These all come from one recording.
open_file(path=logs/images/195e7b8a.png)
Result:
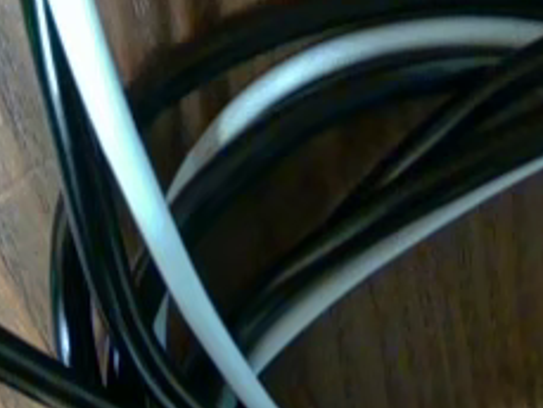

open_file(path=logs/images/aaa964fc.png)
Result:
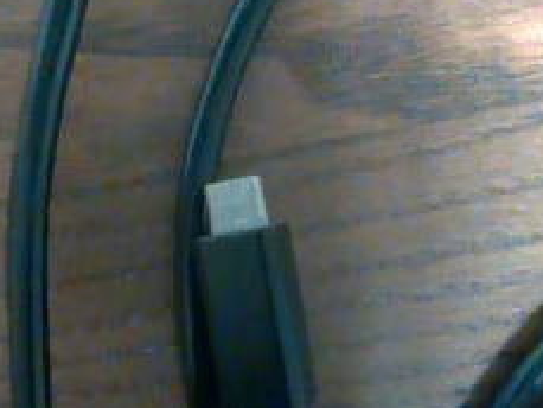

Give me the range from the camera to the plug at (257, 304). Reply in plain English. Measured from the camera, the plug at (257, 304) is 9.1 centimetres away.
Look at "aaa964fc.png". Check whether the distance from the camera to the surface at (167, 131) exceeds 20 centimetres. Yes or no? No
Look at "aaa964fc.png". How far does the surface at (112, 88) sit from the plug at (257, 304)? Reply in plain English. The plug at (257, 304) and the surface at (112, 88) sit about 3.2 centimetres from each other.
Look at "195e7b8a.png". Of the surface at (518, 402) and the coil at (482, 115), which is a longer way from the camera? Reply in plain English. Of the surface at (518, 402) and the coil at (482, 115), the more remote from the camera is the surface at (518, 402).
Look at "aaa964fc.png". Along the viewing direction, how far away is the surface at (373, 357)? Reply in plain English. The surface at (373, 357) lies at roughly 10.0 centimetres from the camera.
